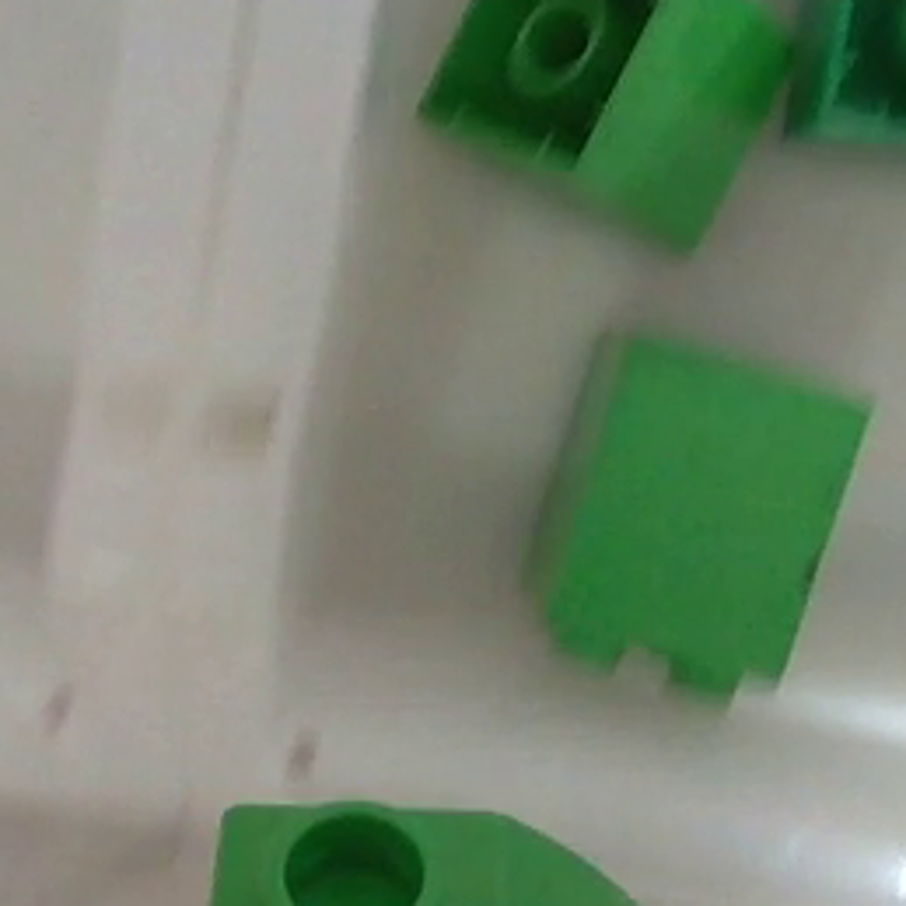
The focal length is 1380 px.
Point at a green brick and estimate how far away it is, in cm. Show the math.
Position in the image: (690, 508)
Edge pixels: (645, 648), (740, 363)
Size in the image = √((740 − 645)² + (648 − 363)²) = 300 px
Physical size ≈ 3.7 cm
Distance = focal length × physical size ÷ size in the image = 1380 × 3.7 ÷ 300 = 17.0 cm
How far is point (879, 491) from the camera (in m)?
0.203
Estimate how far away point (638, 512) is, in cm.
17.1
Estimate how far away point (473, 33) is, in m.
0.184
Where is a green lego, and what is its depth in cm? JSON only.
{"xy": [613, 64], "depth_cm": 17.4}
